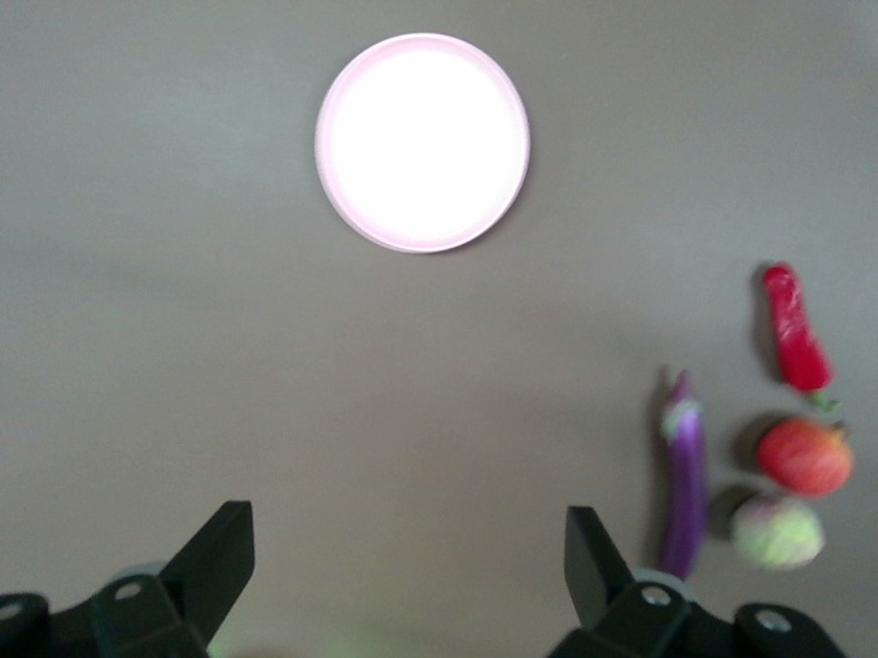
| Hand cam up/down from the tool axis for the pink plate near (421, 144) | up |
| the purple eggplant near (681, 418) left/right from fingers | right 9.8in |
| camera depth of the pink plate | 20.3in |
| forward reach from the fingertips to the purple eggplant | 14.4in |
